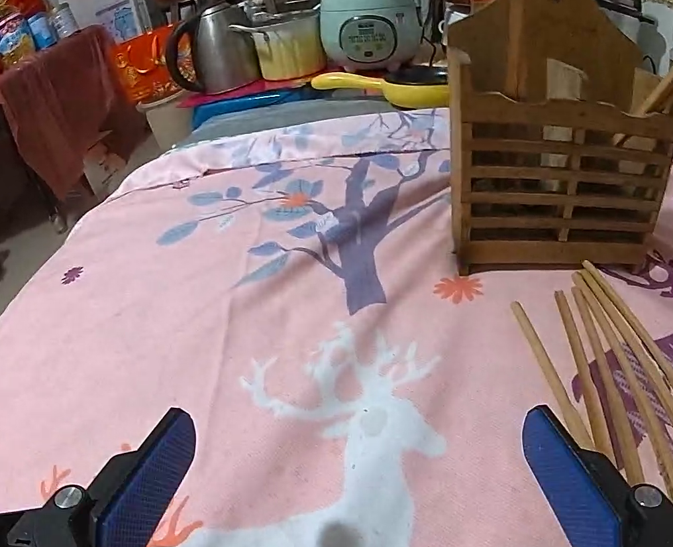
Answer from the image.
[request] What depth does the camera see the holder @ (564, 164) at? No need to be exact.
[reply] That's 8 in.
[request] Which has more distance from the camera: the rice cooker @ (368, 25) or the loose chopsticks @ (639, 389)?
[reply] The rice cooker is further away.
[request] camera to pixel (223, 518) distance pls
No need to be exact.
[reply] Looks like 6 in.
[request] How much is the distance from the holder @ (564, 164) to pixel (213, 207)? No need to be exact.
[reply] Approximately 12 in.
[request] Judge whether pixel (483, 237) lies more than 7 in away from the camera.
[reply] yes
